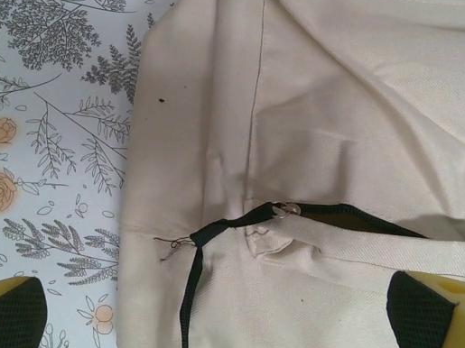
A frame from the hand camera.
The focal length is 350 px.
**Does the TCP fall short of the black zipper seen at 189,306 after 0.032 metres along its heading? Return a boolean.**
True

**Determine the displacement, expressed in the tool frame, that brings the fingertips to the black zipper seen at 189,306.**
13 millimetres left, then 84 millimetres down, then 69 millimetres forward

